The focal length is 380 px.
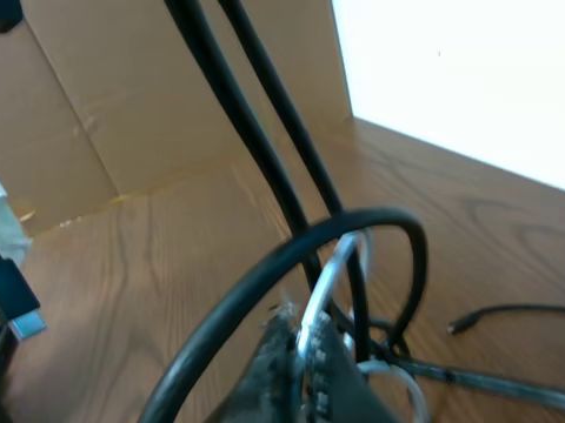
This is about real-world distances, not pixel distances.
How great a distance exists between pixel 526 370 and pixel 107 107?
824 millimetres

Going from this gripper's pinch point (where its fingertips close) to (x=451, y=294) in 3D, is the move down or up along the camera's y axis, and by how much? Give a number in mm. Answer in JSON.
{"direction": "down", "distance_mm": 51}

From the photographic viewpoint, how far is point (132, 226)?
750mm

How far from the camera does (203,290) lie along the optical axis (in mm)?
510

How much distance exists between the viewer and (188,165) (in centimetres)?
89.5

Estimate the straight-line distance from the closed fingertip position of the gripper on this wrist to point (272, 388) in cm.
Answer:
3.0

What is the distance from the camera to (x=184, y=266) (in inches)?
22.60

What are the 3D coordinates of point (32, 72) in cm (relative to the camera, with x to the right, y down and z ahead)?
(-47.9, -26.8, 73.6)

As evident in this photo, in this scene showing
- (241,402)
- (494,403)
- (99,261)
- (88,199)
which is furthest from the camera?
(88,199)

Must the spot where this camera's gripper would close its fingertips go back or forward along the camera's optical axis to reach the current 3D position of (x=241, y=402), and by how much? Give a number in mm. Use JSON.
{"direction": "back", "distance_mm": 37}

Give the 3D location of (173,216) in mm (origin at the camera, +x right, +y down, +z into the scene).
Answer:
(-207, 10, 735)

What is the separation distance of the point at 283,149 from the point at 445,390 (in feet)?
2.185

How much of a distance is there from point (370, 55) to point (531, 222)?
0.505 m

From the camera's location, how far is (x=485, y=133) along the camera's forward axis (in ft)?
1.886

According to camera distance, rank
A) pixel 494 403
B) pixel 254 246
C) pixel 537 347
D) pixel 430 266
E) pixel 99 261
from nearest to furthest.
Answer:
pixel 494 403 → pixel 537 347 → pixel 430 266 → pixel 254 246 → pixel 99 261

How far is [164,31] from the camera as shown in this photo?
0.774m

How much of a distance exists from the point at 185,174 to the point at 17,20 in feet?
2.550

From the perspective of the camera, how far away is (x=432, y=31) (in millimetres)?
602

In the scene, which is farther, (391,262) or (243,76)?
(243,76)

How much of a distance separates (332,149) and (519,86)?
384 mm

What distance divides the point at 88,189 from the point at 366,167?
0.603 meters

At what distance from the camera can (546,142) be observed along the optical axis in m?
0.480

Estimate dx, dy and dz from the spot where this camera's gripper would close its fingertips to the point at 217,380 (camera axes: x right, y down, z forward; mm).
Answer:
(-66, 132, 283)

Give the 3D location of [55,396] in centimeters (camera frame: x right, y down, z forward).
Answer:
(-24.5, 20.1, 41.8)

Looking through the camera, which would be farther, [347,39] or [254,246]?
[347,39]

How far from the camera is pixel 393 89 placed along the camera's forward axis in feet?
2.509

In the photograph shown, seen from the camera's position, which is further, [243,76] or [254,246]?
[243,76]
